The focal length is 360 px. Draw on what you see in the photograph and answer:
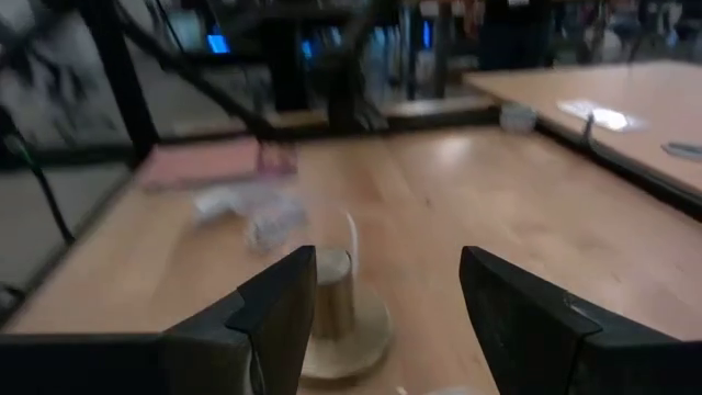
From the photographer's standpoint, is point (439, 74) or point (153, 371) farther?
point (439, 74)

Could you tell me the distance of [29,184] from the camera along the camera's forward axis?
0.548m

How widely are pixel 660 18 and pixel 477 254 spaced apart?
515.2 cm

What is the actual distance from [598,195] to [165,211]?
0.569 metres

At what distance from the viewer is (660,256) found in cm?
36.2

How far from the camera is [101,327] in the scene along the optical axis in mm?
309

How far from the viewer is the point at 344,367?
263 millimetres

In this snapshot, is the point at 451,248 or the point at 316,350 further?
the point at 451,248

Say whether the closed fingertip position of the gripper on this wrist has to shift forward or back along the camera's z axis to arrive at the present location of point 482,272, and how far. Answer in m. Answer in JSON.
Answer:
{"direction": "back", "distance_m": 0.020}

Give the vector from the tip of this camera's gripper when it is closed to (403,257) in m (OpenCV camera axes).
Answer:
(0.041, 0.043, 0.267)

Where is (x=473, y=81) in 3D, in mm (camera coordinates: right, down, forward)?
(339, -331, 1014)

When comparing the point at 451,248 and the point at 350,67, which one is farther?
the point at 350,67

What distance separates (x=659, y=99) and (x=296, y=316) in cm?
105.9

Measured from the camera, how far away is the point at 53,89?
8.184 ft

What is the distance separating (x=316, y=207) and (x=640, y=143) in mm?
569

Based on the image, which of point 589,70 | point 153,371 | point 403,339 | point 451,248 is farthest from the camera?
point 589,70

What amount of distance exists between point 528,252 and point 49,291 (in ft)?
1.583

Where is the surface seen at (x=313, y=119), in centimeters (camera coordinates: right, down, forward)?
(-8.2, -16.2, 73.2)

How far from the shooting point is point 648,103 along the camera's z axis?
2.615 feet

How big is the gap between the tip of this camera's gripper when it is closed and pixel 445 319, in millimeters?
223

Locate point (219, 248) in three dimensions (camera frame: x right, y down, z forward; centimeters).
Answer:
(-14.8, 5.5, 39.9)

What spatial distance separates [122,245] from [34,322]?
11.0 cm

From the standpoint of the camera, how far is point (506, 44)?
203.4 centimetres

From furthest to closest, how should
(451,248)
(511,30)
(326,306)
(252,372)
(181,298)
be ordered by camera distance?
(511,30) > (451,248) > (181,298) > (326,306) > (252,372)

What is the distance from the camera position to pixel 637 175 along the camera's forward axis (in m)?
0.482

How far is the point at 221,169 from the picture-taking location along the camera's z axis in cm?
53.2

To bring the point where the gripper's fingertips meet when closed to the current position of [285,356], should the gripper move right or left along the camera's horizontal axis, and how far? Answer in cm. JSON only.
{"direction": "left", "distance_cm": 2.5}
